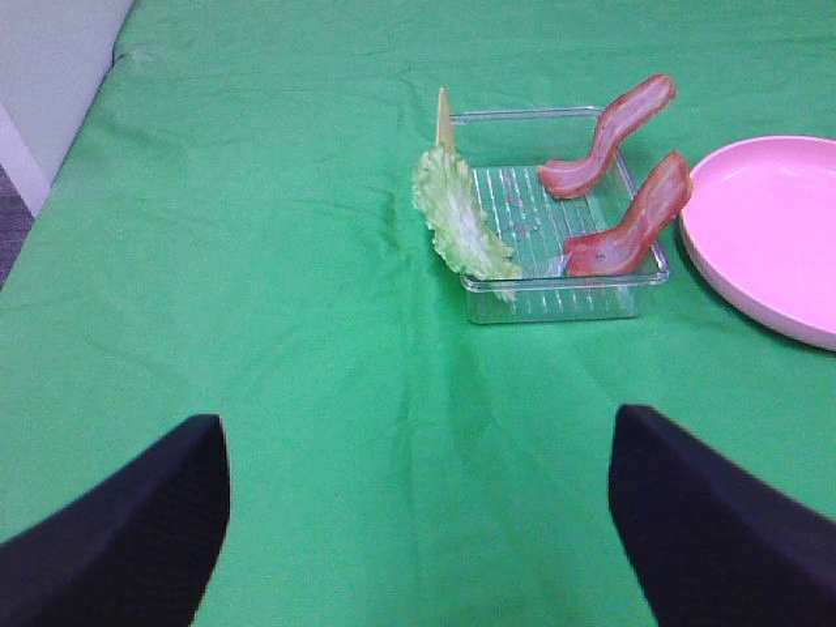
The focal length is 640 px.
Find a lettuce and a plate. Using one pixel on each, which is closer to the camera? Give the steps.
Lettuce: at (465, 242), depth: about 42.4 cm
Plate: at (759, 214), depth: about 51.0 cm
Compare the depths: 42.4 < 51.0
Closer to the camera: lettuce
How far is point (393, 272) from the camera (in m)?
0.48
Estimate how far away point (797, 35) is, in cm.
71.0
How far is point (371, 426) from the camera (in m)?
0.40
